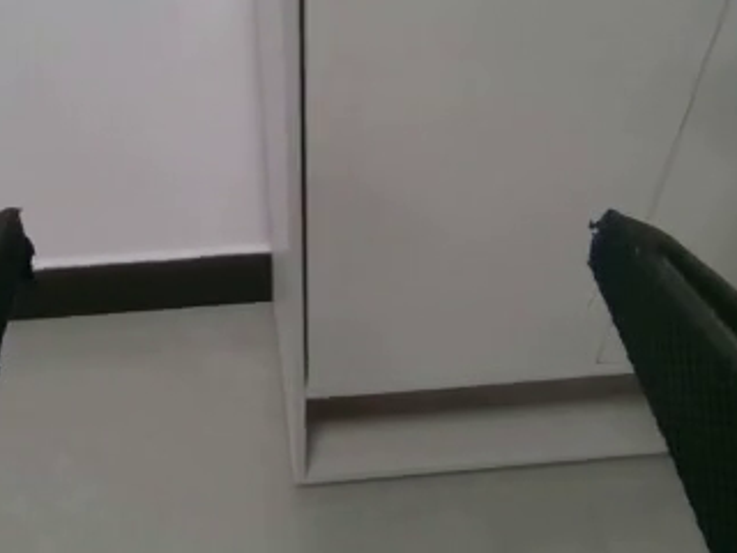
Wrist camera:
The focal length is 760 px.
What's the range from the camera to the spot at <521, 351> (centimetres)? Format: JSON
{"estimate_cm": 58.7}
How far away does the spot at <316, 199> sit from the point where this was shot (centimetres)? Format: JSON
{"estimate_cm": 44.9}
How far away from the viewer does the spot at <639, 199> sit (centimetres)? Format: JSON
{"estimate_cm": 50.7}
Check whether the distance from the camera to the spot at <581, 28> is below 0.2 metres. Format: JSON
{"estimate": false}
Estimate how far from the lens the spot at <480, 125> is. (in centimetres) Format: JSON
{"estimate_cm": 44.2}
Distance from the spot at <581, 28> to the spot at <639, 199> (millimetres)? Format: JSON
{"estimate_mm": 135}
